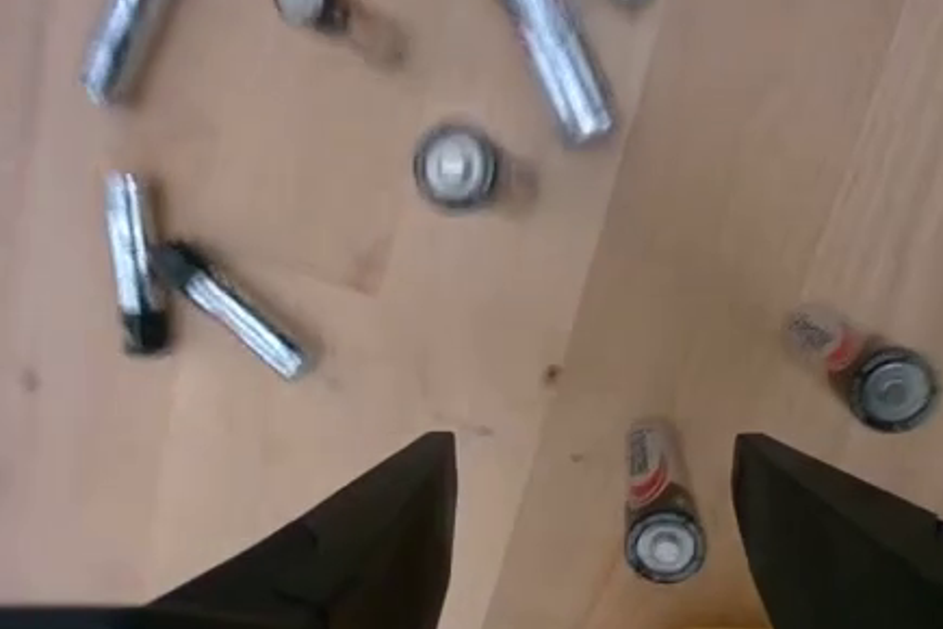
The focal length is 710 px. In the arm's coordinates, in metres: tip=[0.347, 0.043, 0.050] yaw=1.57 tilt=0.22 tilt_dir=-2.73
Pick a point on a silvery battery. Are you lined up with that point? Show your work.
Silvery battery: at (564, 66)
Spot straight below the gripper: (609, 392)
Error right in the image ≈ -0.009 m
Error up in the image ≈ 0.071 m
Image right, in the arm's axes = (cos(yaw), sin(yaw)) = (cos(1.57), sin(1.57)) = (0.001, 1.000)
Image up, in the arm's axes = (-sin(yaw), cos(yaw)) = (-1.000, 0.001)
Move = error right × image right + error up × image up = -0.009 × (0.001, 1.000) + 0.071 × (-1.000, 0.001) = (-0.071, -0.009) m
Goal = tip + move = (0.347, 0.043) + (-0.071, -0.009) = (0.276, 0.034) m
Distance to move = √((-0.071)² + (-0.009)²) = 0.072 m
Lined up (within 0.02 m)? 0.072 ≥ 0.02, so no
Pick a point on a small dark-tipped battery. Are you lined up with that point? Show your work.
Small dark-tipped battery: at (139, 291)
Spot straight below the gripper: (609, 392)
Error right in the image ≈ -0.110 m
Error up in the image ≈ 0.024 m
Image right, in the arm's axes = (cos(yaw), sin(yaw)) = (cos(1.57), sin(1.57)) = (0.001, 1.000)
Image up, in the arm's axes = (-sin(yaw), cos(yaw)) = (-1.000, 0.001)
Move = error right × image right + error up × image up = -0.110 × (0.001, 1.000) + 0.024 × (-1.000, 0.001) = (-0.024, -0.110) m
Goal = tip + move = (0.347, 0.043) + (-0.024, -0.110) = (0.323, -0.067) m
Distance to move = √((-0.024)² + (-0.110)²) = 0.113 m
Lined up (within 0.02 m)? 0.113 ≥ 0.02, so no
